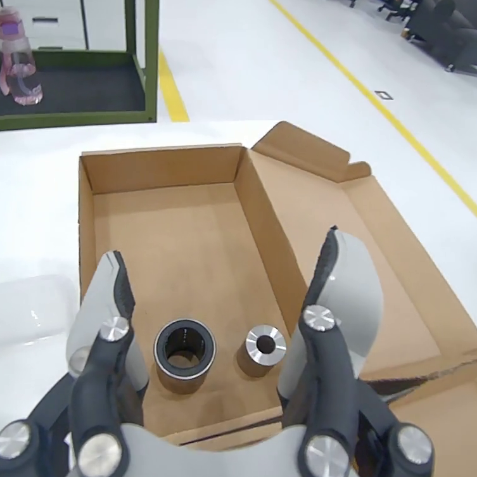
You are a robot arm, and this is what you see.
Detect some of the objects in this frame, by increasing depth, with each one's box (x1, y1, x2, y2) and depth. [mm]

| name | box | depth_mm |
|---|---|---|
| silver metal cylinder | [237, 324, 287, 378] | 293 |
| silver metal cylinder | [154, 319, 217, 394] | 297 |

